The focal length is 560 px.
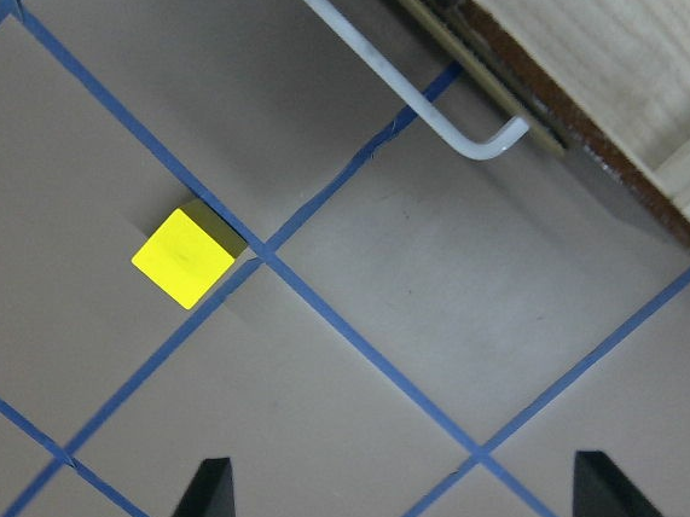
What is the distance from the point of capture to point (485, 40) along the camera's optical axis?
211mm

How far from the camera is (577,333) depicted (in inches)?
16.81

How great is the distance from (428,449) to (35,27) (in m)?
0.422

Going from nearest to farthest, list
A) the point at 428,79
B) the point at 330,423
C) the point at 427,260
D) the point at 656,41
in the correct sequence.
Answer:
the point at 656,41 → the point at 428,79 → the point at 427,260 → the point at 330,423

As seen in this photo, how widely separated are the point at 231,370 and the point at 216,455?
2.98 inches

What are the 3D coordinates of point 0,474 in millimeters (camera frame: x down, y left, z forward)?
(176, 281, 458)

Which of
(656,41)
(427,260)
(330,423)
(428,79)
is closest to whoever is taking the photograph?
(656,41)

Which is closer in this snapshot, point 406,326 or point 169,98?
point 169,98

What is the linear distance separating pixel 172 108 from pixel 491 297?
269 millimetres

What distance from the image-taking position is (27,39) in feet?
1.269

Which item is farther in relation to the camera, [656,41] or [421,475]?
[421,475]

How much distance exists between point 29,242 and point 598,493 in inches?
16.34

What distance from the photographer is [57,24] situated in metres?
0.385

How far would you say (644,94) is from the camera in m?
0.276

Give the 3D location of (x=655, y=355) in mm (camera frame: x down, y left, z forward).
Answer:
(76, -241, 429)

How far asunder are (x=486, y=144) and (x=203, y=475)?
0.189 m

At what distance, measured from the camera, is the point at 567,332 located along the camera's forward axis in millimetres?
427

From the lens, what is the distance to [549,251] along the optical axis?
0.414m

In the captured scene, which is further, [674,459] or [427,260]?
[674,459]

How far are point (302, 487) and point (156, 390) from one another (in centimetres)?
14.2

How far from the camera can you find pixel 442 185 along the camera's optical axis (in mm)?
405

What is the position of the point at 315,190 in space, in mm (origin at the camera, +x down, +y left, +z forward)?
(-49, 21, 406)

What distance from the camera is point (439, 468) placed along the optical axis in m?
0.452
